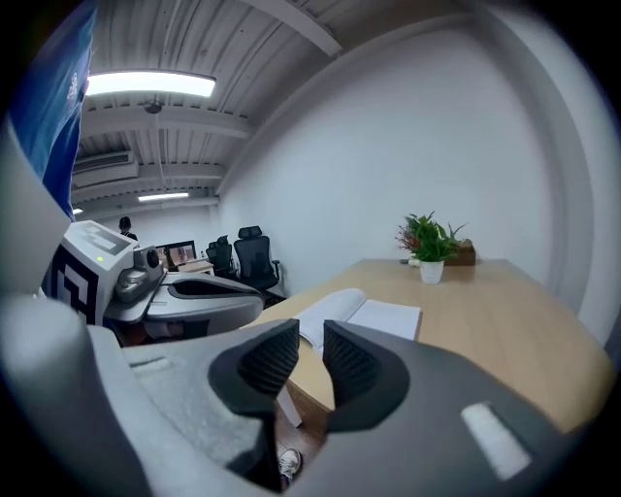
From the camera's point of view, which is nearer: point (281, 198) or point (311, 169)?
point (311, 169)

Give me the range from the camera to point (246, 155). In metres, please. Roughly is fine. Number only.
2.3

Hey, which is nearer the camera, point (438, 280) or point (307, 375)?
point (307, 375)

